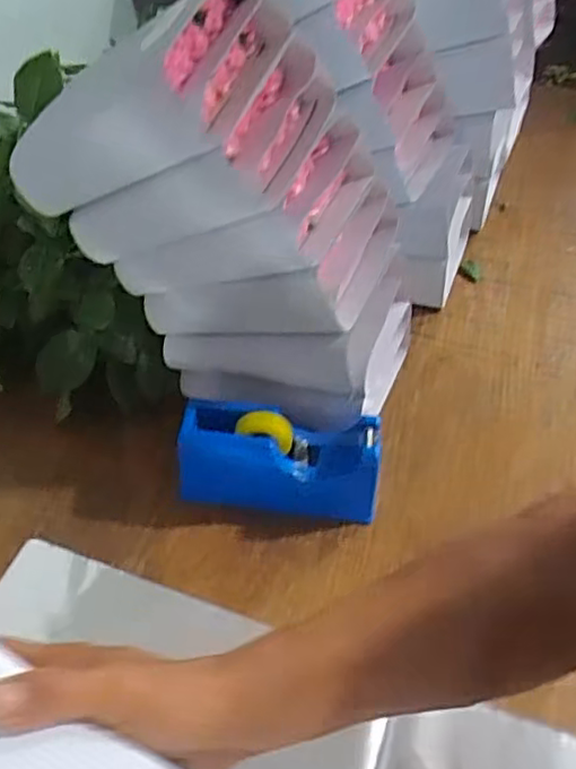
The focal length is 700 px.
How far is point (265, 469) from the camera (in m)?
0.67
